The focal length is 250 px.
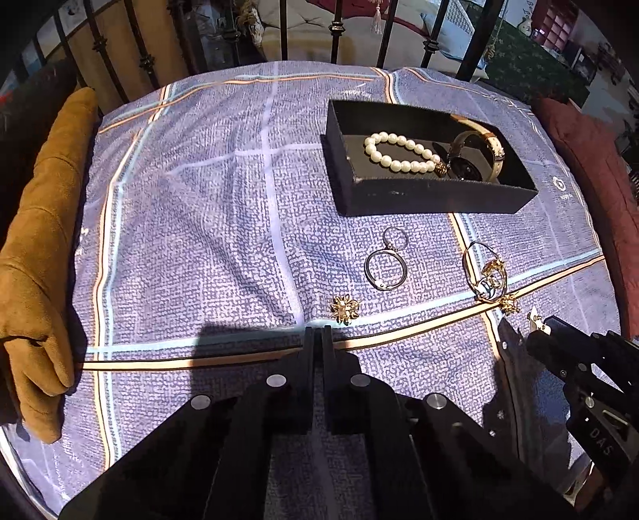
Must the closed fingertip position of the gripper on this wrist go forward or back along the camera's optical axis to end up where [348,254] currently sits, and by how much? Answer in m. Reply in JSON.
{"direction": "forward", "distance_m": 0.033}

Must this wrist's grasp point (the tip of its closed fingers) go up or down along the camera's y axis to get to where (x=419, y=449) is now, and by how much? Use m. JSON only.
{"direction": "down", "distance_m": 0.017}

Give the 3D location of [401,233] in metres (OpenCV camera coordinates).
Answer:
(0.062, -0.027, 0.175)

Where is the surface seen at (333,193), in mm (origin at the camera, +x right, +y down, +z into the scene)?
(11, -59, 182)

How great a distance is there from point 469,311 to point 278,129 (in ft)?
0.74

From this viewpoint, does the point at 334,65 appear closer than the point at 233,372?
No

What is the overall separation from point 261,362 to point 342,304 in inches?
2.39

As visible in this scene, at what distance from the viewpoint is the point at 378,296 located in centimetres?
15.5

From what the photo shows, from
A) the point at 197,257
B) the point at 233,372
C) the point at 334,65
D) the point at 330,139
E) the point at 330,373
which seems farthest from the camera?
the point at 334,65

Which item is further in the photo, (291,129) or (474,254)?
(291,129)

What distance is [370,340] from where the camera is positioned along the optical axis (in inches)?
5.62

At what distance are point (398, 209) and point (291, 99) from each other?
0.566ft

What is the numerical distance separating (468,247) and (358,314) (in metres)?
0.11

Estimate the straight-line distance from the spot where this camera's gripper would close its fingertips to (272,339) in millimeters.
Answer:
29

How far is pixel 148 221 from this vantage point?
16.3cm

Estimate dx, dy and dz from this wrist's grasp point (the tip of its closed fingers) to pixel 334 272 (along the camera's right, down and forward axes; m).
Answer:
(0.010, -0.033, 0.027)

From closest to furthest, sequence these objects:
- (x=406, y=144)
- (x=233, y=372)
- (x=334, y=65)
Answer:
1. (x=233, y=372)
2. (x=406, y=144)
3. (x=334, y=65)

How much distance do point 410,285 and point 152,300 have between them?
183 millimetres

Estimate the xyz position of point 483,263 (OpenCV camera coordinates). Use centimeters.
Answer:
(13.9, -0.5, 17.3)

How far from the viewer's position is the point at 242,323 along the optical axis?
140 millimetres

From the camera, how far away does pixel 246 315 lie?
0.14 metres

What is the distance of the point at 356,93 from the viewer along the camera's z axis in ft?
0.74

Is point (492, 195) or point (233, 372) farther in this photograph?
point (492, 195)

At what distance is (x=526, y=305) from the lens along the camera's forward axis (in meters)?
0.16

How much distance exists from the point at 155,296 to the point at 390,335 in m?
0.16

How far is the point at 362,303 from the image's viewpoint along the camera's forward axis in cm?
15.2

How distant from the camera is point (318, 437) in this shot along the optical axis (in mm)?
116
